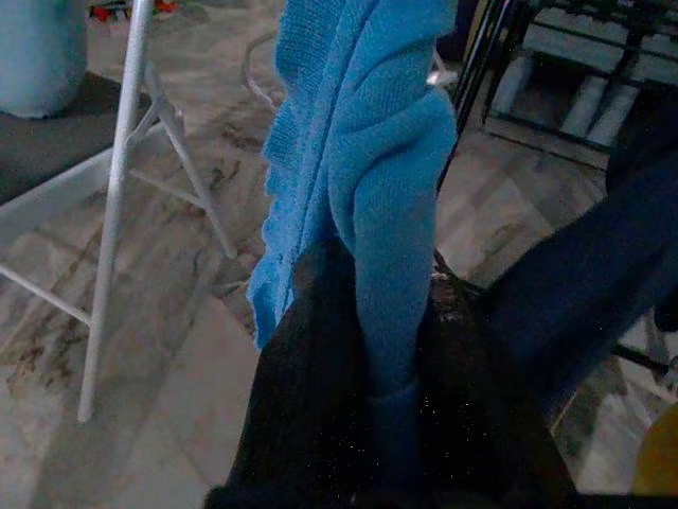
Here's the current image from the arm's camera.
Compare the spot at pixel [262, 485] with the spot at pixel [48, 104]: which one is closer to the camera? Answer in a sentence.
I'd say the spot at pixel [262, 485].
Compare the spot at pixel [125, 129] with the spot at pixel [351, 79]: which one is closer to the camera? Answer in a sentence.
I'd say the spot at pixel [351, 79].
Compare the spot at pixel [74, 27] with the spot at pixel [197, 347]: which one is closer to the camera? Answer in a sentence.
I'd say the spot at pixel [74, 27].
